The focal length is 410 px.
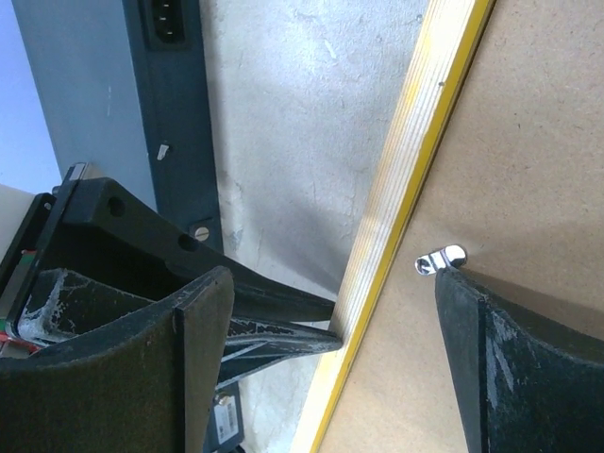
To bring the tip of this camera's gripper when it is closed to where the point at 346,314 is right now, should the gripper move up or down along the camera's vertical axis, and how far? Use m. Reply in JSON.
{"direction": "down", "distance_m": 0.024}

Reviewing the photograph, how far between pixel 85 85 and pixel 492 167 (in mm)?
298

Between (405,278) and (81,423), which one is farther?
(405,278)

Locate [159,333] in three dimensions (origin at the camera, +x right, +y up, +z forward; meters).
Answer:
(-0.031, -0.023, 0.091)

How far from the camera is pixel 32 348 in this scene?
0.139 m

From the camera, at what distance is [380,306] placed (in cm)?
18.7

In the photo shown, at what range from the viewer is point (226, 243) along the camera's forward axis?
30.8cm

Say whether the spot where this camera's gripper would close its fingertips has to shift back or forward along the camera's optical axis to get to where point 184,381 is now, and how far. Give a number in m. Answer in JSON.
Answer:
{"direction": "back", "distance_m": 0.045}

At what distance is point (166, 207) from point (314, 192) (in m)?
0.113

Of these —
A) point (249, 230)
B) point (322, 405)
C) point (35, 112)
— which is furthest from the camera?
point (35, 112)

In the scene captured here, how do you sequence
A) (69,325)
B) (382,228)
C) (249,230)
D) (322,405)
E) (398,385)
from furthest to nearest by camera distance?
(249,230) > (322,405) > (398,385) > (382,228) > (69,325)

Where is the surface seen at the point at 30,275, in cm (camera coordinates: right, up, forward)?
(-8.8, -1.6, 14.1)

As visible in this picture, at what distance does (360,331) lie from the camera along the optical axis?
0.197 m

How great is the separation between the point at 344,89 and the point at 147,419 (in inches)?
5.57

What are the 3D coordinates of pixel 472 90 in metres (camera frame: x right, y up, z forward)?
(0.055, 0.044, 0.128)

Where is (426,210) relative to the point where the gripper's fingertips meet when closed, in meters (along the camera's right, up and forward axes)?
(0.036, 0.024, 0.005)

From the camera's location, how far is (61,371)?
0.061 metres

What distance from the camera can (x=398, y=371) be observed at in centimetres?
18.8

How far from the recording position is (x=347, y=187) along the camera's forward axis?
7.53 inches

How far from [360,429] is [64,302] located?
6.57 inches

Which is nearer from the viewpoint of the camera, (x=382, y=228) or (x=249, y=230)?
(x=382, y=228)

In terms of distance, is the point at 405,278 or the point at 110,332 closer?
the point at 110,332

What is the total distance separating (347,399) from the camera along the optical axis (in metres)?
0.228

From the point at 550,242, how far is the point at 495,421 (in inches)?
2.35

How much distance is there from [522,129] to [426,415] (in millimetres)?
133

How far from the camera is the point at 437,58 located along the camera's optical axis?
0.125 metres

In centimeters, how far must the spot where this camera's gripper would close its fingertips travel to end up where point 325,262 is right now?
7.2
